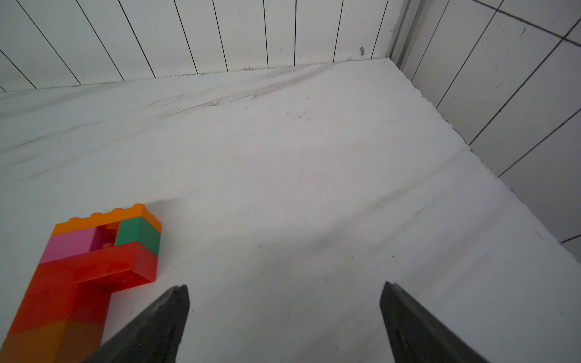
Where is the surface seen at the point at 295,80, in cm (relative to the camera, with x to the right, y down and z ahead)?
(2.2, -16.1, 34.6)

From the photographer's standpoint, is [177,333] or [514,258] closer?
[177,333]

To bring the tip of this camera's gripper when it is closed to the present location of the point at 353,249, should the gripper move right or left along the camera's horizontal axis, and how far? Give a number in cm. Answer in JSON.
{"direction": "right", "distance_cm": 5.9}

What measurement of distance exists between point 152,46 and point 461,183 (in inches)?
18.37

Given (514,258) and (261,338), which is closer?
(261,338)

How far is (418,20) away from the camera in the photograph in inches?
12.94

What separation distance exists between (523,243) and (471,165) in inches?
3.41

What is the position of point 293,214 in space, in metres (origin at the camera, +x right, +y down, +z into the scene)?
(0.011, 0.029, 0.191)

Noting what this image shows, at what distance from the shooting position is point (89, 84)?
1.176ft

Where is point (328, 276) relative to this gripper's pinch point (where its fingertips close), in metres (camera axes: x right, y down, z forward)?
(0.035, 0.018, 0.063)

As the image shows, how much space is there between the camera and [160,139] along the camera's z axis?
258mm

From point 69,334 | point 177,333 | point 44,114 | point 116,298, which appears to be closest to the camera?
point 177,333

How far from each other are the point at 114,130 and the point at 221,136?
148 mm

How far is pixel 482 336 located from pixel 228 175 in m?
0.23

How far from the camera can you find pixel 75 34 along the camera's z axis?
1.022 ft

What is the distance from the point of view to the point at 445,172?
0.728 ft

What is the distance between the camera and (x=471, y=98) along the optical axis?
260 mm

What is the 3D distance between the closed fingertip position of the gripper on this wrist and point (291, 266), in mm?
70

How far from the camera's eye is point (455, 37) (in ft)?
0.91

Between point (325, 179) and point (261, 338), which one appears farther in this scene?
point (325, 179)

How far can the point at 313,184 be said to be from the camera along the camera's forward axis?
0.694ft

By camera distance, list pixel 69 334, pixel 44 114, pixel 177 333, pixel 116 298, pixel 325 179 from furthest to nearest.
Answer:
pixel 44 114 > pixel 325 179 > pixel 116 298 > pixel 69 334 > pixel 177 333

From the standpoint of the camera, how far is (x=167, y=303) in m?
0.08

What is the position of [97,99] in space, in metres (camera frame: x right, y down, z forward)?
(-0.292, -0.121, 0.320)

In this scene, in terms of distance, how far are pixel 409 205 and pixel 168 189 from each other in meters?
0.24

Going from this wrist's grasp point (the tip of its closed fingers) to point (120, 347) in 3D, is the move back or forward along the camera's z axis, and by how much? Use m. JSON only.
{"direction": "back", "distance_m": 0.034}

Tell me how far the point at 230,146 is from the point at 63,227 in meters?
0.16
